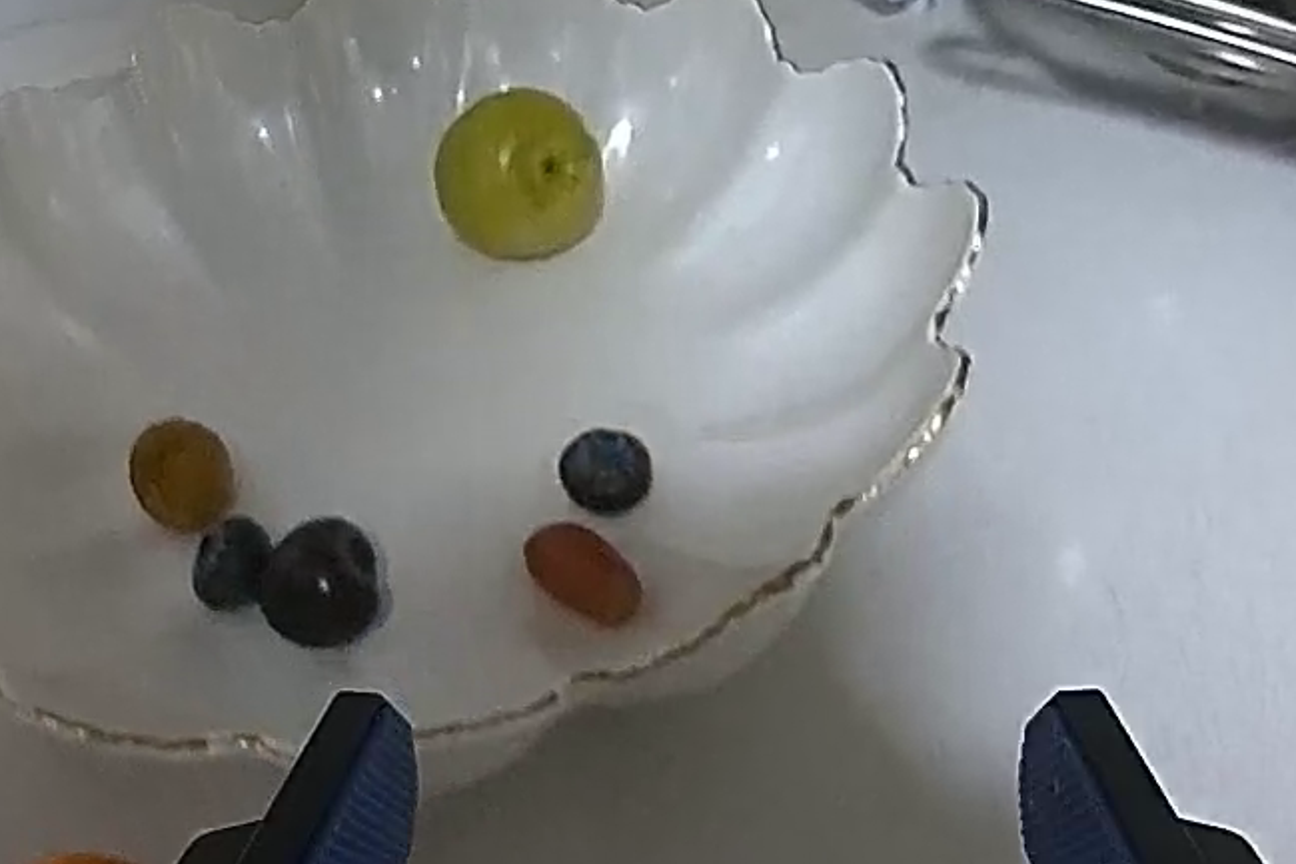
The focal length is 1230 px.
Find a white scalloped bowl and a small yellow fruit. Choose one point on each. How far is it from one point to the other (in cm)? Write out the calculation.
White scalloped bowl: pixel (216, 238), depth ≈ 35.4 cm
Small yellow fruit: pixel (516, 166), depth ≈ 33.6 cm
Offset in the image plane ≈ 9.9 cm
Depth offset = 35.4 - 33.6 = 1.8 cm
Straight-line distance = √(offset in the image plane² + depth offset²) = √(9.9² + 1.8²) = 10.1 cm
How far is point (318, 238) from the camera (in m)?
0.364
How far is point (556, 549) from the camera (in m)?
0.268
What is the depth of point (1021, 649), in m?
0.275
